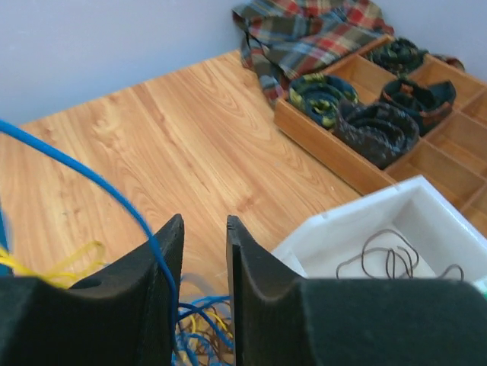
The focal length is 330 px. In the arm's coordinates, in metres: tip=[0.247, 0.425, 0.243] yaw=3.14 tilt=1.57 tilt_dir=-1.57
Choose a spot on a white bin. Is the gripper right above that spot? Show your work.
White bin: at (406, 209)
Going straight down, the gripper lands at: (215, 349)
Offset right in the picture: about 0.214 m
Offset up in the picture: about 0.131 m
Picture right, in the arm's axes = (cos(yaw), sin(yaw)) = (cos(3.14), sin(3.14)) = (-1.000, 0.002)
Picture up, in the arm's axes = (-sin(yaw), cos(yaw)) = (-0.002, -1.000)
Move = offset right * picture right + offset up * picture up = 0.214 * (-1.000, 0.002) + 0.131 * (-0.002, -1.000) = (-0.214, -0.131) m
Target = tip + move = (0.247, 0.425) + (-0.214, -0.131) = (0.033, 0.294) m
Distance to move = sqrt((-0.214)^2 + (-0.131)^2) = 0.251 m
Lined up (within 0.02 m)? 0.251 >= 0.02, so no
